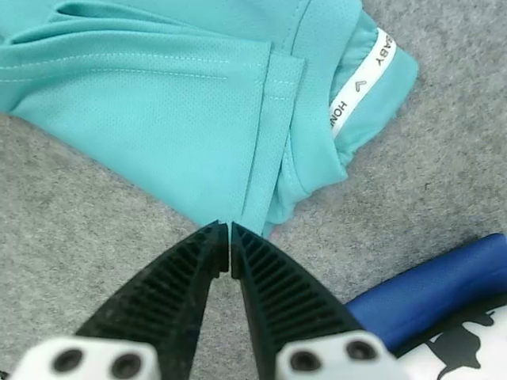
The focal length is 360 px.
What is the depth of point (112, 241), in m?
0.204
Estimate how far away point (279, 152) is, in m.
0.167
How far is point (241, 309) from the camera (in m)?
0.226
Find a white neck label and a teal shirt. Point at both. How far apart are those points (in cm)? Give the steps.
White neck label: at (370, 70), depth ≈ 16.0 cm
Teal shirt: at (200, 98), depth ≈ 16.3 cm
Difference in the image plane ≈ 7.7 cm
Depth difference = 16.3 - 16.0 = 0.3 cm
Distance = sqrt(difference in the image plane^2 + depth difference^2) = sqrt(7.7^2 + 0.3^2) = 7.7 cm
